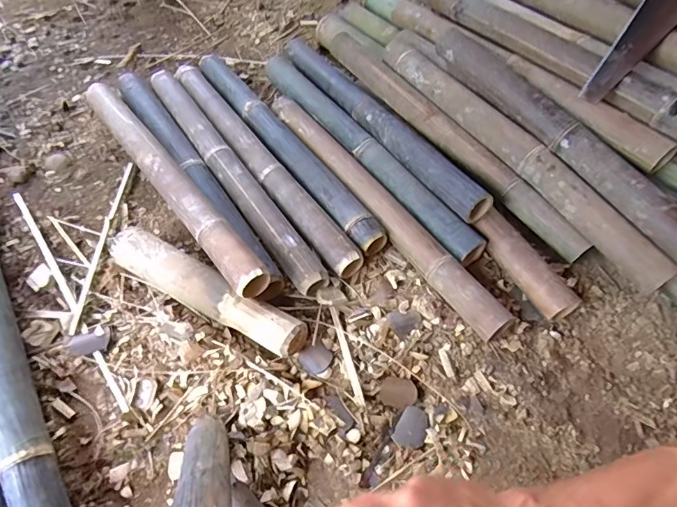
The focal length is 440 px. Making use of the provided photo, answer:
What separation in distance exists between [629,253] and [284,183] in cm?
58.0

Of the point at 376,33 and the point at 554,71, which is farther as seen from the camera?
the point at 376,33

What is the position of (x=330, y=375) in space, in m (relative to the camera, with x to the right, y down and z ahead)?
(-0.012, 0.188, 0.675)

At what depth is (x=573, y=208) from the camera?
72.4 centimetres

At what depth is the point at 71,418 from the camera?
645 mm

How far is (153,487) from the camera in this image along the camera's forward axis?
60.9cm

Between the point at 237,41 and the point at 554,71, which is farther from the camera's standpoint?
the point at 237,41

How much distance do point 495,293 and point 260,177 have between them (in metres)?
0.47

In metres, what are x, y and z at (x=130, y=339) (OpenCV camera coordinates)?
(-0.330, 0.136, 0.698)

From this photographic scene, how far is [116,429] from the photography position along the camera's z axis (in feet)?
2.09

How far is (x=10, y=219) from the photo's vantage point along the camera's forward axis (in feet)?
2.77

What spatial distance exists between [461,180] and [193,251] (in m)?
0.49

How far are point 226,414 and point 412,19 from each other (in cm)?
88.6

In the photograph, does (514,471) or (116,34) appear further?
(116,34)

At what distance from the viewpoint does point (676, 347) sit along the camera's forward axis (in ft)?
2.28

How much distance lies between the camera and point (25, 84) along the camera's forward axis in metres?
1.06

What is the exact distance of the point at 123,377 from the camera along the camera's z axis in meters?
0.67

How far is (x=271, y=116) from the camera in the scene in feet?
3.02

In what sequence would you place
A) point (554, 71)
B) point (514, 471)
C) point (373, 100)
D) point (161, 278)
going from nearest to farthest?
point (514, 471) → point (161, 278) → point (554, 71) → point (373, 100)

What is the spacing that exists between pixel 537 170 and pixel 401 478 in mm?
537

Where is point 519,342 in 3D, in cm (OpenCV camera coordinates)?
(29.0, 14.4, 70.7)

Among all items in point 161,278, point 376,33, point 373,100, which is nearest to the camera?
point 161,278

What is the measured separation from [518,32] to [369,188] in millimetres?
406
